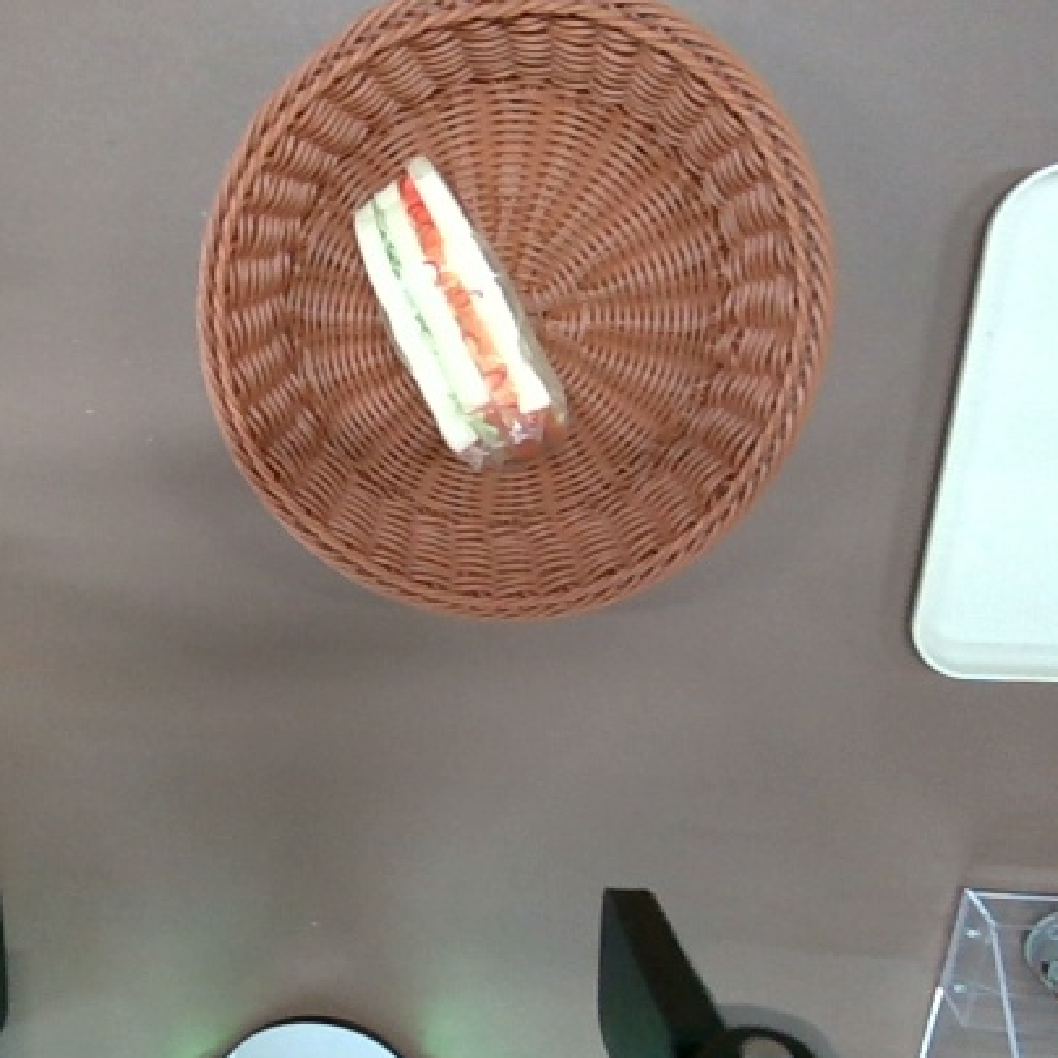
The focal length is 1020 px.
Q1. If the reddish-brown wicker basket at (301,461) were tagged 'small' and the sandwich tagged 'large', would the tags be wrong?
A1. yes

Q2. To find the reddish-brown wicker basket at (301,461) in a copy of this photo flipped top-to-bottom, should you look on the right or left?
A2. left

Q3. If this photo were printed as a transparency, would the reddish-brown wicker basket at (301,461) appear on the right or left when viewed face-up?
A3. left

